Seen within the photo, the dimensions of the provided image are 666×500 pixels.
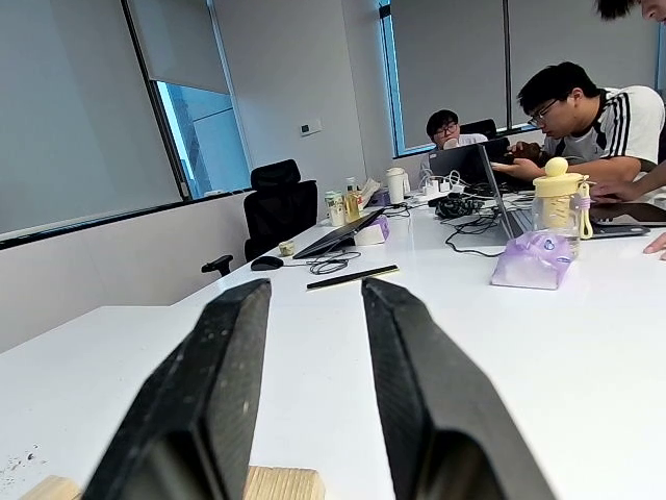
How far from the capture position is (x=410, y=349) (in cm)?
6.3

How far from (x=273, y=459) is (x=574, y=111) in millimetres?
1416

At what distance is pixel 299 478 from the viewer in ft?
0.811

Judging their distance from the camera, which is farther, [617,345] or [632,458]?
[617,345]

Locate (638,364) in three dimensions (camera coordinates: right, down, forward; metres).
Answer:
(0.327, 0.100, 0.327)

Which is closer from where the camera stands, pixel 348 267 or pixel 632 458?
pixel 632 458

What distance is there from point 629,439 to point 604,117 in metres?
1.265

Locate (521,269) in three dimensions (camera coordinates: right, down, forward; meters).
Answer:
(0.329, 0.002, 0.532)

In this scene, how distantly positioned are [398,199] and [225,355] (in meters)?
1.442

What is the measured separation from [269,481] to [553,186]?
2.005 feet

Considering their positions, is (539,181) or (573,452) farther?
(539,181)

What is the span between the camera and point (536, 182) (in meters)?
0.573

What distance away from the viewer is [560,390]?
1.041 ft

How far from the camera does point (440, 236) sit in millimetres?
915

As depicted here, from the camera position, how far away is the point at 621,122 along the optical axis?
1012 mm

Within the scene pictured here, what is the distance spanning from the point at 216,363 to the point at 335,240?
0.887 m

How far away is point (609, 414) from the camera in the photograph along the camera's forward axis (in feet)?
0.919

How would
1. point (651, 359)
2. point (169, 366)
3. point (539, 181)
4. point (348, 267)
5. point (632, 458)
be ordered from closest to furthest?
point (169, 366)
point (632, 458)
point (651, 359)
point (539, 181)
point (348, 267)

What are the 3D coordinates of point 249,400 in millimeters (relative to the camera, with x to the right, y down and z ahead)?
(-18, 31, 73)

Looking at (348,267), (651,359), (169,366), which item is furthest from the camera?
(348,267)

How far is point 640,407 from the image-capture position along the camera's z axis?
0.913 ft

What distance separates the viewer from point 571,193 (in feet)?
1.760

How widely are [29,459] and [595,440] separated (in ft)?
1.897
